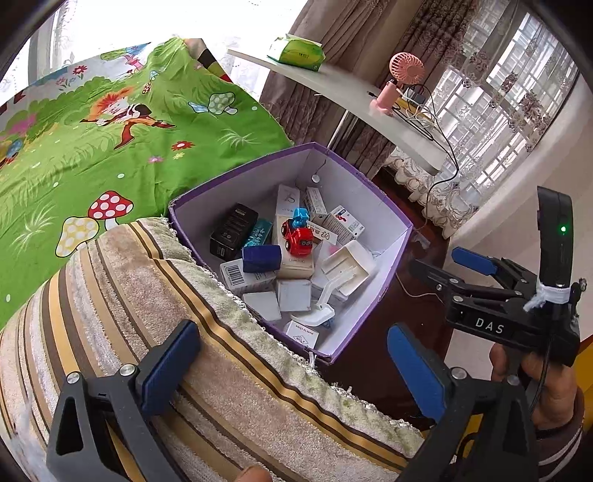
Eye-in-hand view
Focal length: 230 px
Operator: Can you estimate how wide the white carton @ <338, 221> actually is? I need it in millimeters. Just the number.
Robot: 66
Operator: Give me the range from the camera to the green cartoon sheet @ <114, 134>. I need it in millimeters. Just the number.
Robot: 259
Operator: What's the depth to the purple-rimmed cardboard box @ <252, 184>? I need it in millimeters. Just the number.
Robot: 340
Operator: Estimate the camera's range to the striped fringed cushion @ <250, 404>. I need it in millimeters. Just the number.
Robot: 87
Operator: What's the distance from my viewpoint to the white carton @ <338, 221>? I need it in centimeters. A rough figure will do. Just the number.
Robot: 40
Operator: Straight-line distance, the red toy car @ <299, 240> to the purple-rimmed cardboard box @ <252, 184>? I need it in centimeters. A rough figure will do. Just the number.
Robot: 12
